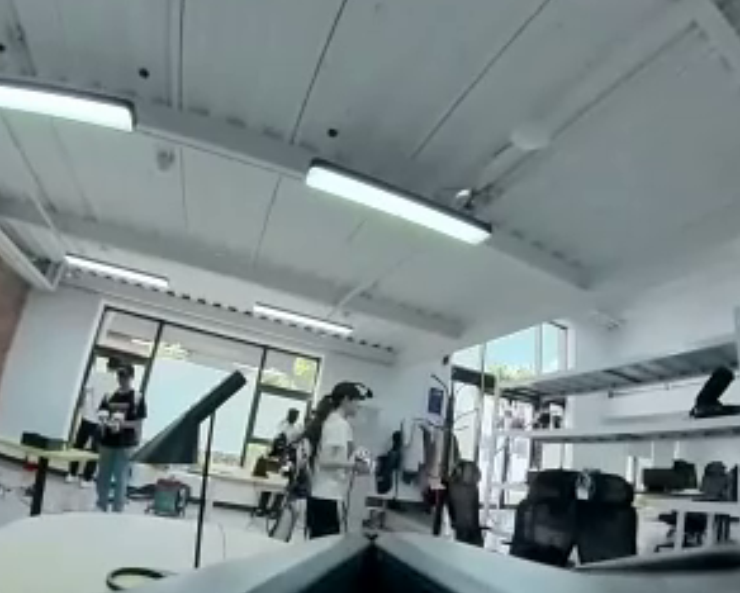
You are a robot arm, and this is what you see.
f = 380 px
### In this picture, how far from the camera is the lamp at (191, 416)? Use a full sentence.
The z-distance from the camera to the lamp at (191, 416) is 71 centimeters.

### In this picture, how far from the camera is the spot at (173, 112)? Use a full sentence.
The z-distance from the camera to the spot at (173, 112) is 191 centimeters.

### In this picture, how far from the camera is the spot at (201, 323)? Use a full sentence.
The z-distance from the camera to the spot at (201, 323) is 493 centimeters.

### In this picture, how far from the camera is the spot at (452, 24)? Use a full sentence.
The z-distance from the camera to the spot at (452, 24) is 140 centimeters.

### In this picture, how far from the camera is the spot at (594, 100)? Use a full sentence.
The z-distance from the camera to the spot at (594, 100) is 159 centimeters.

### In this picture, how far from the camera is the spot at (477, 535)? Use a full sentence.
The z-distance from the camera to the spot at (477, 535) is 198 centimeters.

